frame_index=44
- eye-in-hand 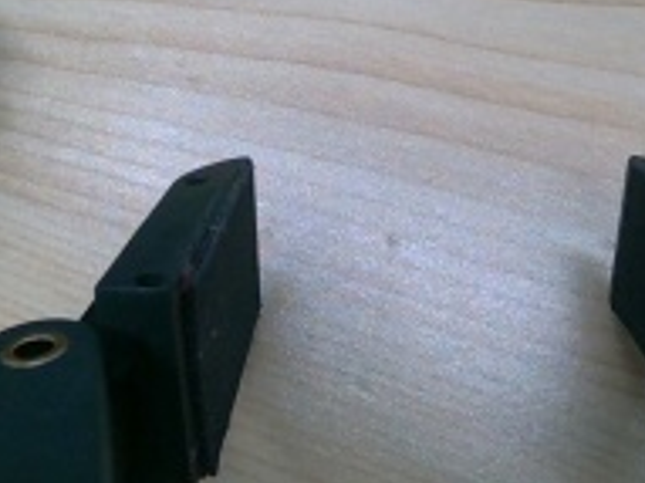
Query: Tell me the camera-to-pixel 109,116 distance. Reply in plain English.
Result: That's 12.7 cm.
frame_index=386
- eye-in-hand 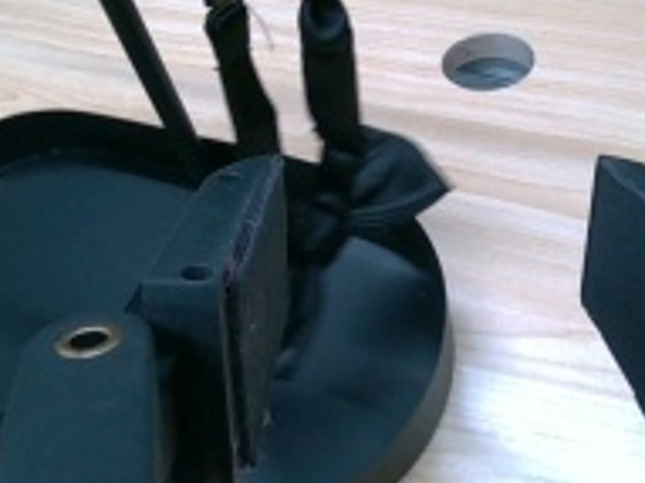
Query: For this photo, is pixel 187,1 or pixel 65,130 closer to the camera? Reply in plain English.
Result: Pixel 65,130, it seems.
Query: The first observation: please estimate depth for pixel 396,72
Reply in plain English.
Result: I'd say 12.6 cm.
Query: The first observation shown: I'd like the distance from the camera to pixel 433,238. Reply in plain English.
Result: I'd say 11.2 cm.
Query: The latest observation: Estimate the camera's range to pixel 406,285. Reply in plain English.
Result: Roughly 30.3 cm from the viewpoint.
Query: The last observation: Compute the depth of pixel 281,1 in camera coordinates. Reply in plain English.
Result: Roughly 46.5 cm.
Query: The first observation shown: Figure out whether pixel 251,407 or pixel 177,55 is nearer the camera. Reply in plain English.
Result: Pixel 251,407 is closer to the camera.
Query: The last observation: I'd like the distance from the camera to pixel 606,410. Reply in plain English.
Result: 25.5 cm or so.
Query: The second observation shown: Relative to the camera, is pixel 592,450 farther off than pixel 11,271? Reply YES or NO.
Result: NO.
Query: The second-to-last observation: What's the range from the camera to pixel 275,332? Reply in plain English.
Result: 10.8 cm, roughly.
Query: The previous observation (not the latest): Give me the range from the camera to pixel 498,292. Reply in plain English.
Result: It's 10.8 cm away.
